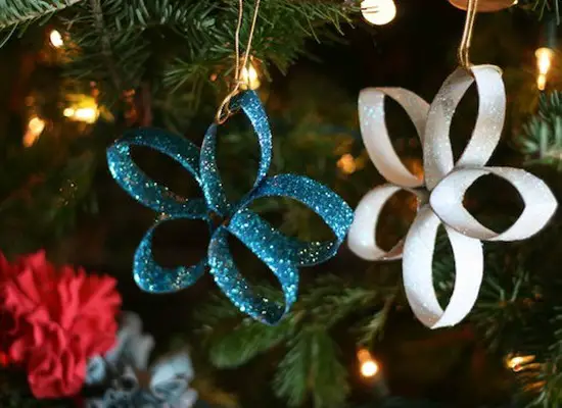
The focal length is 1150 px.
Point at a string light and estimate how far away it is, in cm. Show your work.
Pixel: (543, 65)
Edge pixels: (541, 90), (545, 47)
Size in the image = sqrt((545 - 541)^2 + (90 - 47)^2) = 43 px
Physical size ≈ 2.3 cm
Depth = focal length * physical size / size in the image = 1150 * 2.3 / 43 = 61.5 cm
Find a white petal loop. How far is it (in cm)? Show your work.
Pixel: (481, 126)
Edge pixels: (428, 189), (494, 66)
Size in the image = sqrt((494 - 428)^2 + (189 - 66)^2) = 140 px
Physical size ≈ 6.0 cm
Depth = focal length * physical size / size in the image = 1150 * 6.0 / 140 = 49.3 cm
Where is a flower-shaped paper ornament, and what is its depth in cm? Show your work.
Pixel: (228, 215)
Edge pixels: (107, 152), (320, 262)
Size in the image = sqrt((320 - 107)^2 + (262 - 152)^2) = 240 px
Physical size ≈ 10.3 cm
Depth = focal length * physical size / size in the image = 1150 * 10.3 / 240 = 49.4 cm
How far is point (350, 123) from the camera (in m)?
0.727
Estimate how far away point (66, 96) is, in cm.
68.7
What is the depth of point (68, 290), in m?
0.601
